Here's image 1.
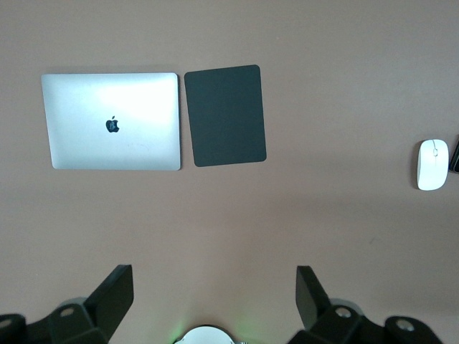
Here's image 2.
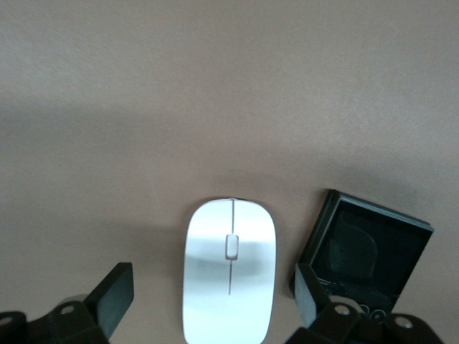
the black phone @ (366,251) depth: 18.2 cm
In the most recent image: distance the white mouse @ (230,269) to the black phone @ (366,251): 9.1 cm
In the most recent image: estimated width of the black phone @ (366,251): 7.5 cm
